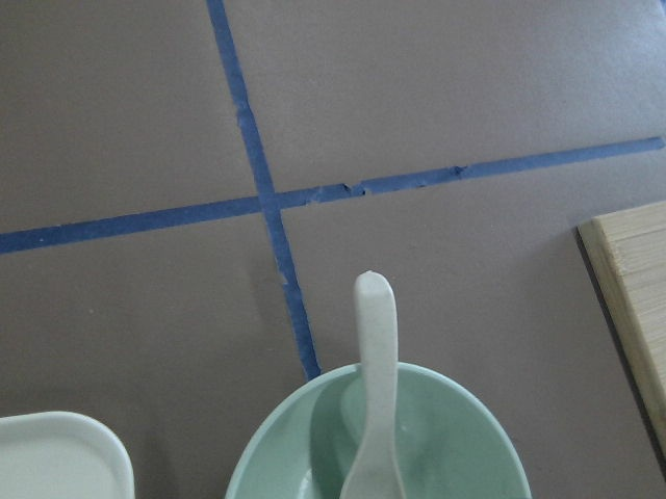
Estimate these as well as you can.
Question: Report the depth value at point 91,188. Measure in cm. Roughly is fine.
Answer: 24

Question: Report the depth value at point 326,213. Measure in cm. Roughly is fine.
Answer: 28

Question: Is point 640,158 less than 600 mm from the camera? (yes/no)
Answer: Yes.

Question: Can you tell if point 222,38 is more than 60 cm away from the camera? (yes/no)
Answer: No.

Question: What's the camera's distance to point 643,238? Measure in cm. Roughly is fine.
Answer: 33

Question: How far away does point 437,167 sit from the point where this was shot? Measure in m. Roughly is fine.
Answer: 0.31

